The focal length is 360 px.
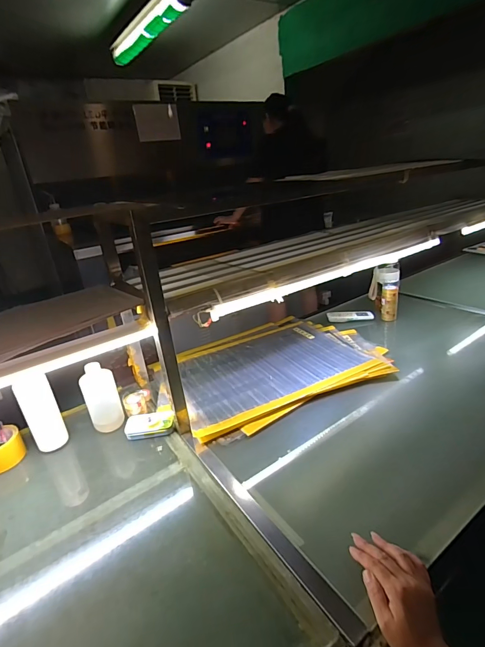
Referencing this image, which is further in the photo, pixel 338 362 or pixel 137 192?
pixel 137 192

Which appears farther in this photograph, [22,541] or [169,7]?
[169,7]

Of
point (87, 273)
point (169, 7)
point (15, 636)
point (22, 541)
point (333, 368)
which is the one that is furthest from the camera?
point (169, 7)

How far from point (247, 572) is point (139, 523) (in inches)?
16.31

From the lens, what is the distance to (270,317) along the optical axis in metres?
2.241

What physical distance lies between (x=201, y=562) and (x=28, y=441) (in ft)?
1.669

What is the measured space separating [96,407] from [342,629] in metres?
0.641

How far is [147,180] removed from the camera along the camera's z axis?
2.375m

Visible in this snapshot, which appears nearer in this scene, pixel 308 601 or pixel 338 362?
pixel 308 601

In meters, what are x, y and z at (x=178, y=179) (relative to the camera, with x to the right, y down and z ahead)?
(-0.436, -0.983, 2.446)

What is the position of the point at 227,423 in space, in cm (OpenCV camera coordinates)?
(-3.5, 23.3, 82.9)

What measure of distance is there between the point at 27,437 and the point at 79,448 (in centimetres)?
11.5

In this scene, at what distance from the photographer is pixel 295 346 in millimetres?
1144

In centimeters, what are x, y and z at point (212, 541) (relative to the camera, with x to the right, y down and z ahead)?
(-4.9, 36.0, 58.9)

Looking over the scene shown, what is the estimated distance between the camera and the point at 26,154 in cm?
206.7

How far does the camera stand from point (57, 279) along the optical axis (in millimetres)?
2560

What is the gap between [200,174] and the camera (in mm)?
2484

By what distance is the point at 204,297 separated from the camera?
0.770 meters

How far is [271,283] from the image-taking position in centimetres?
84.8

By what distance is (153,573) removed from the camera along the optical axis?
546 mm

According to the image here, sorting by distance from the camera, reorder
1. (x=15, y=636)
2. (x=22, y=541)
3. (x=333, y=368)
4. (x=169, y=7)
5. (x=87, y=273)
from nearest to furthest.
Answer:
(x=15, y=636)
(x=22, y=541)
(x=333, y=368)
(x=87, y=273)
(x=169, y=7)

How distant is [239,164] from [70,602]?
2.583m

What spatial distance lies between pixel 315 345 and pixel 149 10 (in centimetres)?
238.3
